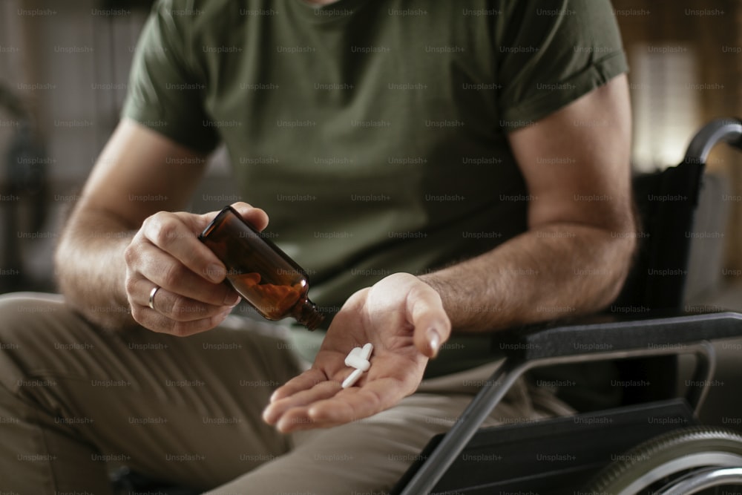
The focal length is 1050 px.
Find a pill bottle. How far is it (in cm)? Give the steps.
Location: (260, 270)
Edge pixels: (213, 220), (315, 326)
Size in the image = √((315 − 213)² + (326 − 220)²) = 147 px
True size ≈ 9.0 cm
Depth = focal length × true size ÷ size in the image = 1050 × 9.0 ÷ 147 = 64.3 cm
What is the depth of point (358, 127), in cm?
87.2
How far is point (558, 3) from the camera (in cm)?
79.9
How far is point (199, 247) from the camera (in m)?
0.634
